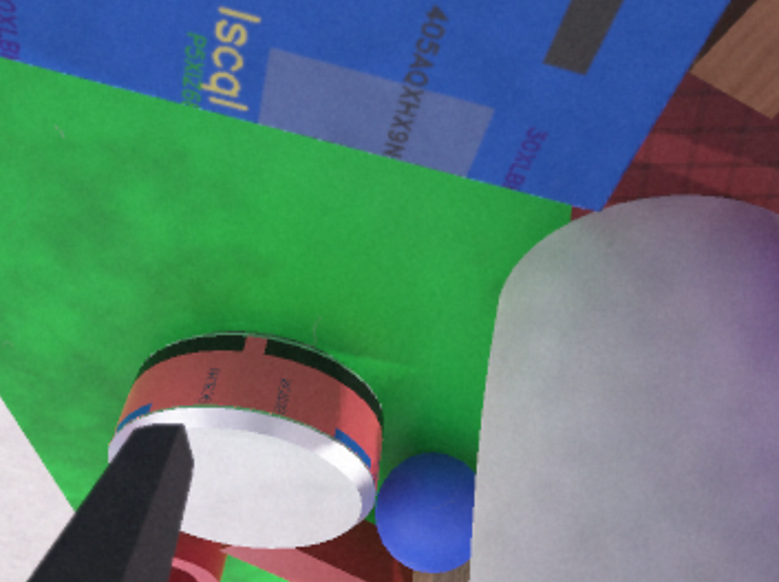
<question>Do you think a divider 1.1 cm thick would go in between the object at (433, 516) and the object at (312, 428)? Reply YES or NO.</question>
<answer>NO.</answer>
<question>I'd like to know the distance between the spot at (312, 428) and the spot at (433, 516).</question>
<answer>6.1 cm.</answer>
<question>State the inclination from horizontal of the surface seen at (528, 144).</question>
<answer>0 deg.</answer>
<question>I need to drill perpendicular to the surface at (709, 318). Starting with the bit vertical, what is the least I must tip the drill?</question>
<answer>86 deg.</answer>
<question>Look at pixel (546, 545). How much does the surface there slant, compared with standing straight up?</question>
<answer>2 deg.</answer>
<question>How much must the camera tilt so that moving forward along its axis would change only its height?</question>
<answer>48 deg.</answer>
